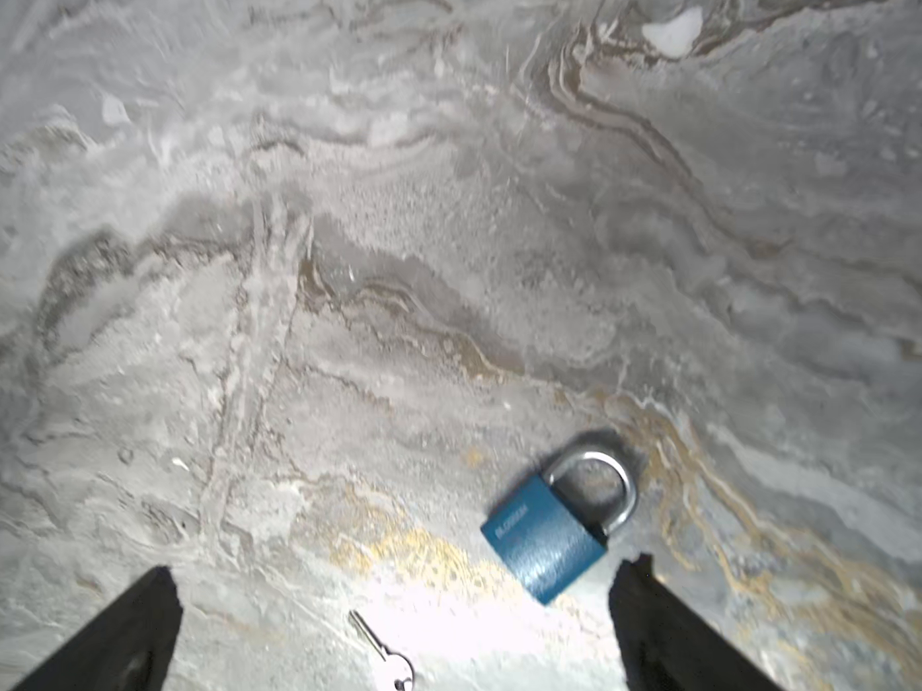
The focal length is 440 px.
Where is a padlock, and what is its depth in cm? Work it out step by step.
Location: (547, 545)
Opposite edges: (507, 568), (626, 464)
Size in the image = √((626 - 507)² + (568 - 464)²) = 158 px
Physical size ≈ 6.2 cm
Distance = focal length · physical size / size in the image = 440 · 6.2 / 158 = 17.3 cm
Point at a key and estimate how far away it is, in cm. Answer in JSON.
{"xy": [393, 670], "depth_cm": 21.5}
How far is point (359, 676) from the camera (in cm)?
22.1
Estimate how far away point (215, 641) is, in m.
0.26
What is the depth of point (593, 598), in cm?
18.3
